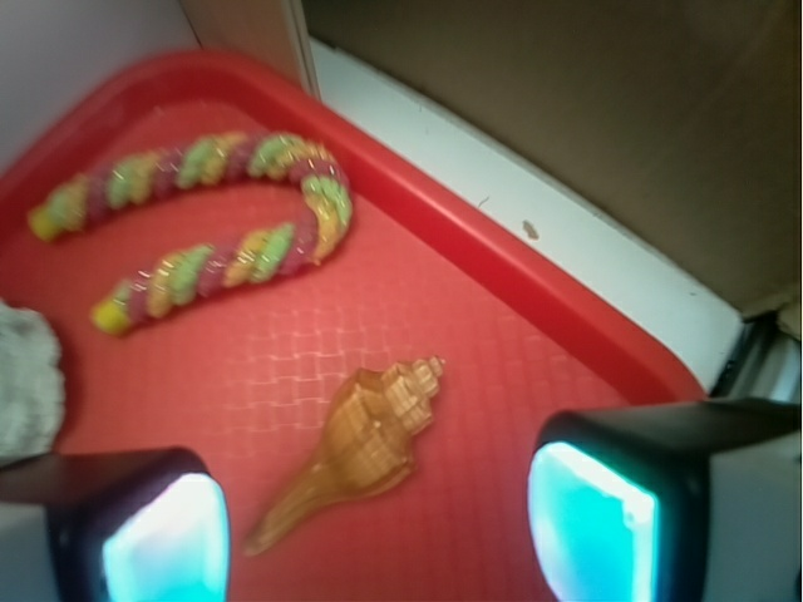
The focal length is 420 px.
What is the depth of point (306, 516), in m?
0.130
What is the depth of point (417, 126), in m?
0.185
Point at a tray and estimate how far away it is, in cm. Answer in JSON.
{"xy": [232, 379], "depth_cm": 14.8}
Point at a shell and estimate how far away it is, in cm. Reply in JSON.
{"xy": [360, 458], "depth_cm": 11.6}
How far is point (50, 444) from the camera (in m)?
0.140
